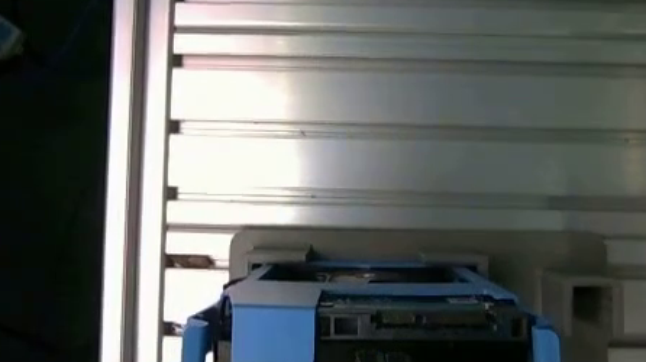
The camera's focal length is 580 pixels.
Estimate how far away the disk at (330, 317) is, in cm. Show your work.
Real size ~ 11.3 cm
Opposite edges: (189, 315), (547, 321)
Size in pixels = sqrt((547 - 189)**2 + (321 - 315)**2) = 358 px
Depth = focal length * real size / size in pixels = 580 * 11.3 / 358 = 18.3 cm
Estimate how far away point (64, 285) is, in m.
1.140
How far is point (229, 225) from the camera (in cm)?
33.7
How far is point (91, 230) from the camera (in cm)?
114.5
